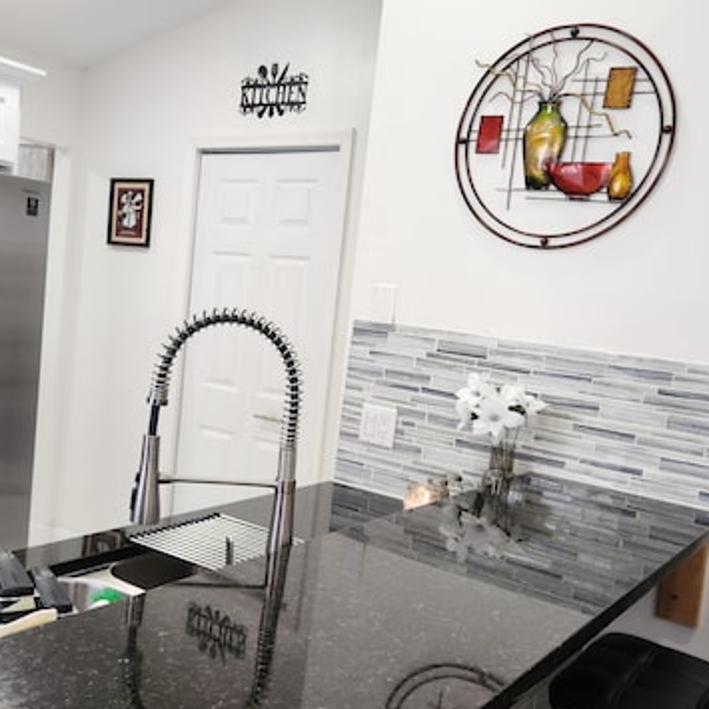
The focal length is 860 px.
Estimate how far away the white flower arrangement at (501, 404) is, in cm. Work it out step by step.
Edge pixels: (455, 392), (532, 422)
True size ≈ 19.8 cm
Size in the image = √((532 − 455)² + (422 − 392)²) = 83 px
Depth = focal length × true size ÷ size in the image = 860 × 19.8 ÷ 83 = 205.2 cm
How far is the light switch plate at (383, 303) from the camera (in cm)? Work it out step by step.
Edge pixels: (385, 283), (382, 323)
True size ≈ 11.4 cm
Size in the image = √((385 − 382)² + (323 − 283)²) = 40 px
Depth = focal length × true size ÷ size in the image = 860 × 11.4 ÷ 40 = 245.1 cm
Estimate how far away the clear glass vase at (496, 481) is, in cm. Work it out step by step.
Edge pixels: (505, 438), (500, 529)
True size ≈ 22.0 cm
Size in the image = √((505 − 500)² + (529 − 438)²) = 91 px
Depth = focal length × true size ÷ size in the image = 860 × 22.0 ÷ 91 = 207.9 cm
